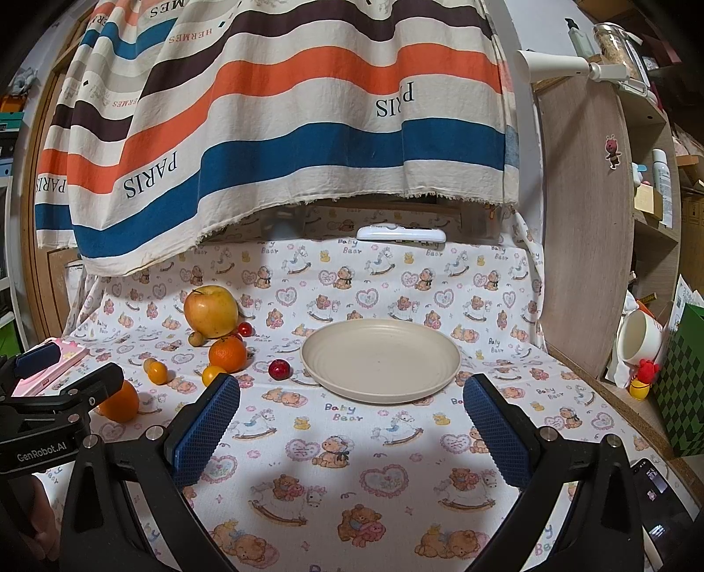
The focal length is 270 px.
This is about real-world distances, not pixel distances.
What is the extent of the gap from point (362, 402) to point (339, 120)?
1.192 ft

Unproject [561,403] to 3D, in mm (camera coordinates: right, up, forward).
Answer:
(255, -130, 237)

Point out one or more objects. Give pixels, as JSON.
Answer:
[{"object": "wood-grain shelf panel", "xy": [585, 220]}]

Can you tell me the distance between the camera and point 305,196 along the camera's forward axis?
0.34 m

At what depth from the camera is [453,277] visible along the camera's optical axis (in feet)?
1.43

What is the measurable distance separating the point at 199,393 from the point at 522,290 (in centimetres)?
53.5

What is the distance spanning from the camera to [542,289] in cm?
38.9

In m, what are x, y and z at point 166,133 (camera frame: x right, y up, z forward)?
(-0.318, 0.280, 0.318)

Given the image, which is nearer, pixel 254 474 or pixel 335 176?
pixel 254 474

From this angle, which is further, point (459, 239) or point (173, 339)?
point (459, 239)

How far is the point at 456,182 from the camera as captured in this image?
332mm

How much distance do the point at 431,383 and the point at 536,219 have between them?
38.5 cm

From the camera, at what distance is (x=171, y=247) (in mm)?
353

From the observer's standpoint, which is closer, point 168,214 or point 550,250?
point 168,214

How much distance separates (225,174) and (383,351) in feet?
1.04

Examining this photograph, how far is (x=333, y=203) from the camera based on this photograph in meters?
0.53

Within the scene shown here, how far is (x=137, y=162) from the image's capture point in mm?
313

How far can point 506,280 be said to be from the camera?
436 millimetres
